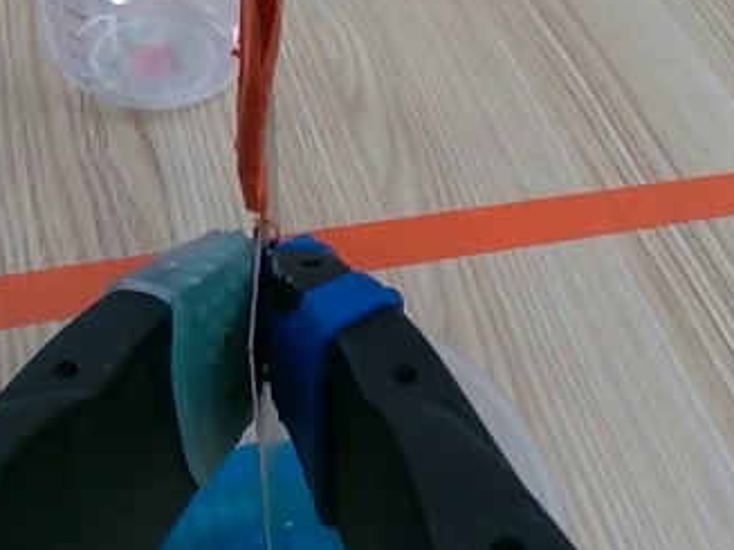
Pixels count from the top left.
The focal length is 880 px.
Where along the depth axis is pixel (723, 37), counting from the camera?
409 mm
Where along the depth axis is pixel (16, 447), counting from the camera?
75 mm
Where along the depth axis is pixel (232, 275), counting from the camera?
116 mm
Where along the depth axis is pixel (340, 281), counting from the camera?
108 mm
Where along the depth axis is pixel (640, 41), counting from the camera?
398 mm
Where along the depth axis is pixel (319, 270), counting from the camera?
111 mm
